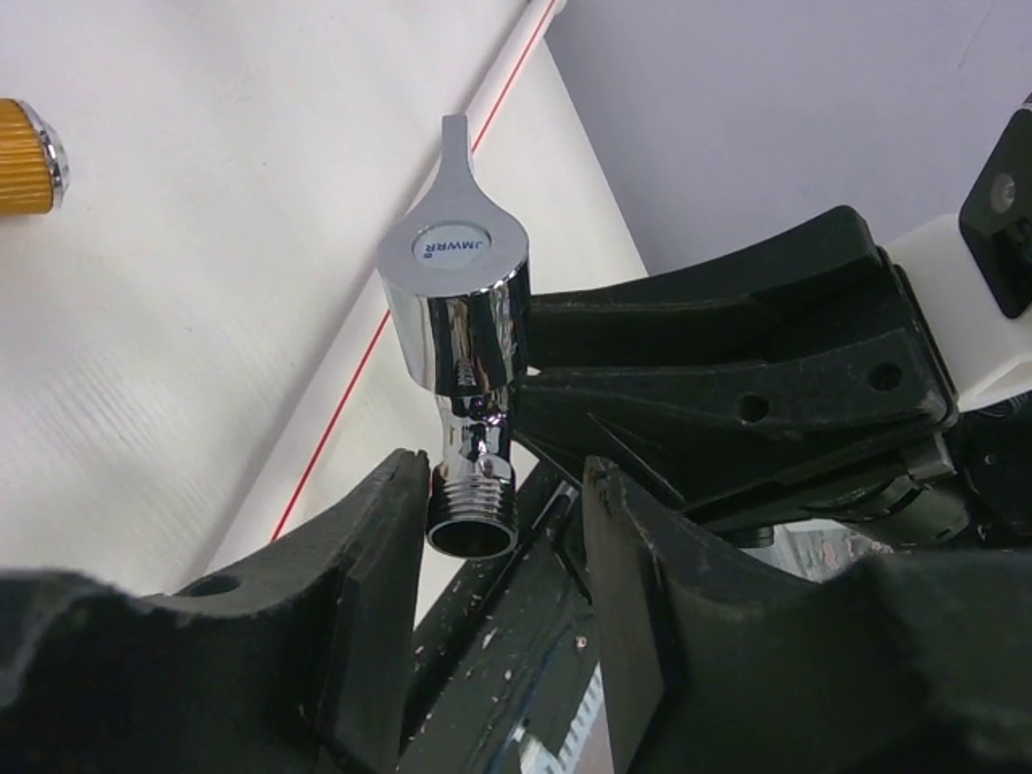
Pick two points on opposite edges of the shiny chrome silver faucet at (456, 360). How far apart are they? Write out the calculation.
Actual span: about 10.7 cm
Edge pixels: (448, 116), (463, 556)
Span in pixels = sqrt((463 - 448)^2 + (556 - 116)^2) = 440 px
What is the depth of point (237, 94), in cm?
32.6
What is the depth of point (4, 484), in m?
0.217
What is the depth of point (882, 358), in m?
0.156
